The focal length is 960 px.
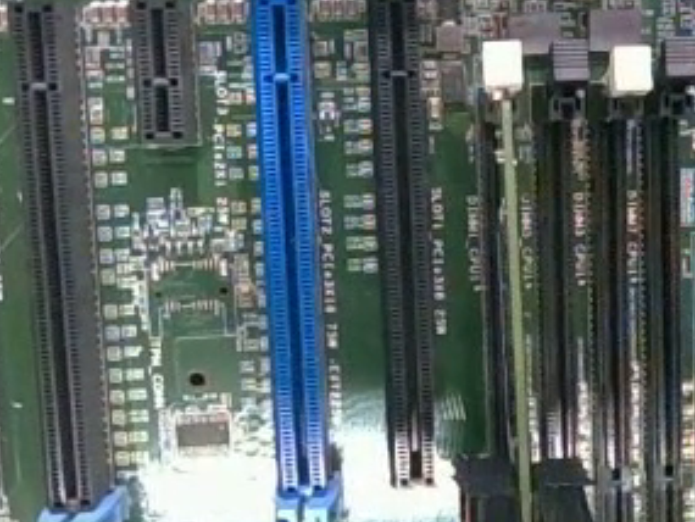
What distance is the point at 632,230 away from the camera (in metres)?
0.178

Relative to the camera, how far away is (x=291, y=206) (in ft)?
0.583

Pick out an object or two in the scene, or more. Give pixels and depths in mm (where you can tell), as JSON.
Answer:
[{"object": "ram", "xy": [513, 347]}, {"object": "white latch", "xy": [503, 62], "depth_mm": 159}]

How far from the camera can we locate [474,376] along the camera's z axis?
18.5 cm

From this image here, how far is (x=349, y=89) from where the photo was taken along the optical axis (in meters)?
0.179

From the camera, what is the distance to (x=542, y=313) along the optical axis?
18.1cm

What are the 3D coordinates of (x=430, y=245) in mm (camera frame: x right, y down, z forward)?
(16, -3, 182)

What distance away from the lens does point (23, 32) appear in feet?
0.590

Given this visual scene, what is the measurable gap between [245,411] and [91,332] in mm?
32

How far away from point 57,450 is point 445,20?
10.7cm

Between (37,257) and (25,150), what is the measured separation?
0.77 inches

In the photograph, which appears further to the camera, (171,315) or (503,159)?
(171,315)

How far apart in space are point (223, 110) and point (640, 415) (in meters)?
0.099

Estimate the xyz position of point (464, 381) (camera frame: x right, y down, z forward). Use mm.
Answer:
(23, 23, 185)

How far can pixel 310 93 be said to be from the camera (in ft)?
0.586

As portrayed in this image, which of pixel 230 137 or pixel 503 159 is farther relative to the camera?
pixel 230 137

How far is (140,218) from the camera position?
0.184 metres

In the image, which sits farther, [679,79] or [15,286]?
[15,286]
